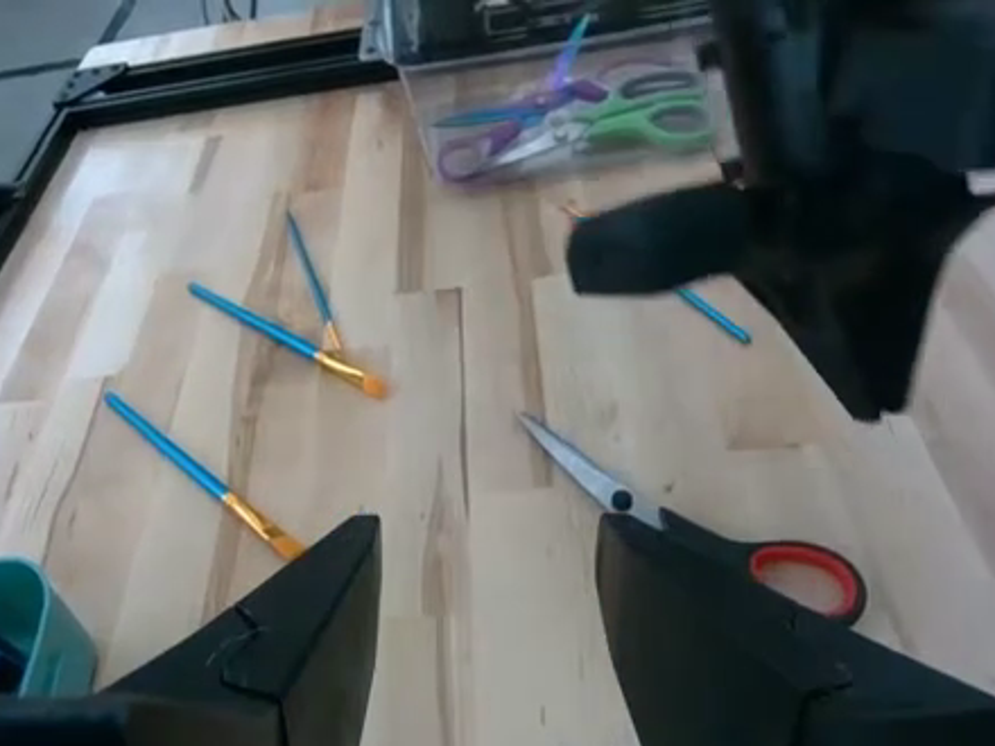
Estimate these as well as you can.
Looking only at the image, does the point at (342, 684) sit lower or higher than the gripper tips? Lower.
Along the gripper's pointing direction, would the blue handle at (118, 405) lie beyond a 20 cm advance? Yes.
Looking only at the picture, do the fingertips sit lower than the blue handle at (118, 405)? Yes.
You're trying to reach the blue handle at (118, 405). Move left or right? Left.
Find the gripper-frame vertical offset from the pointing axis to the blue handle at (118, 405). Down by 9.4 cm.
